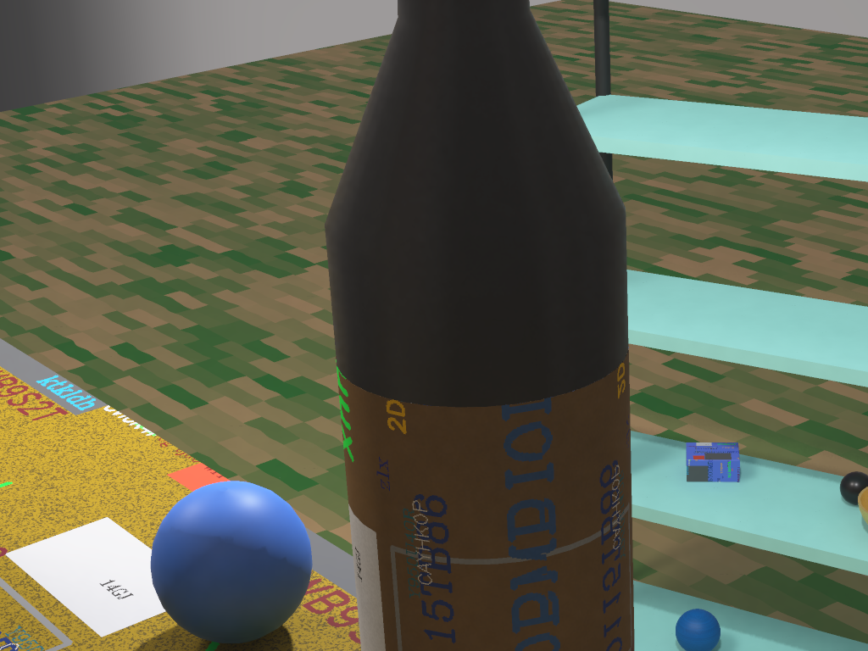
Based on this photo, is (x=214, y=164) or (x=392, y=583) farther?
(x=214, y=164)

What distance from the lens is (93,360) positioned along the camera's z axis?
322.3 centimetres

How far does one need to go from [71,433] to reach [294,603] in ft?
0.769

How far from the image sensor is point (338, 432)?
2831 mm

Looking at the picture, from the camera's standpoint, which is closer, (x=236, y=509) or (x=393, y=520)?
(x=393, y=520)

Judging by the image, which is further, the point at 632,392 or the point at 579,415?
the point at 632,392

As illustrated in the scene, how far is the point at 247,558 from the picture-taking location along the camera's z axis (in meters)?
0.554

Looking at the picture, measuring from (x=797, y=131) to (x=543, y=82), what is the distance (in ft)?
4.864

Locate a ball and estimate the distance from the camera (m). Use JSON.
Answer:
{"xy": [231, 562], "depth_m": 0.553}

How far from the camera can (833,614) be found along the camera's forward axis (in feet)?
7.170

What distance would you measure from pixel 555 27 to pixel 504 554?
592.4cm

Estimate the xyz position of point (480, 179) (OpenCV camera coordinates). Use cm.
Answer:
(1.1, -3.4, 38.0)

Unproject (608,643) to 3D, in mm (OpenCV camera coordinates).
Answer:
(46, 83, 430)

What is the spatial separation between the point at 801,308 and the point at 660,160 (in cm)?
245.4

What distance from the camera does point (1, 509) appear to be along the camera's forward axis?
696mm

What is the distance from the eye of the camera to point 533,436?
39.6 centimetres

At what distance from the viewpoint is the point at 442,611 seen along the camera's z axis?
41.4 cm

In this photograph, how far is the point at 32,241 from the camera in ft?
13.134
